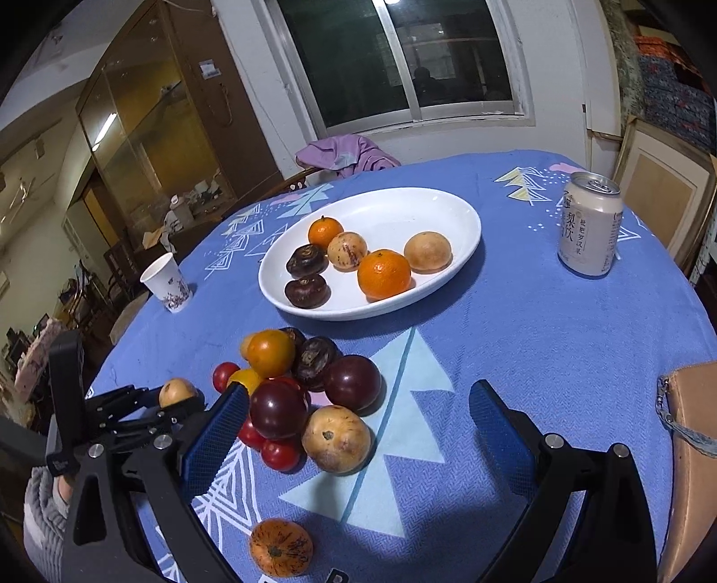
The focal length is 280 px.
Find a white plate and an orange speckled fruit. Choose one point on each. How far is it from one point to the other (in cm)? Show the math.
White plate: pixel (386, 217), depth ≈ 37.0 cm
Orange speckled fruit: pixel (384, 270), depth ≈ 22.7 cm
Gap across the image ≈ 9.4 cm
Depth gap = 37.0 − 22.7 = 14.3 cm
Total distance = √(gap across the image² + depth gap²) = √(9.4² + 14.3²) = 17.1 cm
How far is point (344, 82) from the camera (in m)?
1.11
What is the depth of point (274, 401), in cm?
15.4
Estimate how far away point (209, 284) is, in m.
0.42
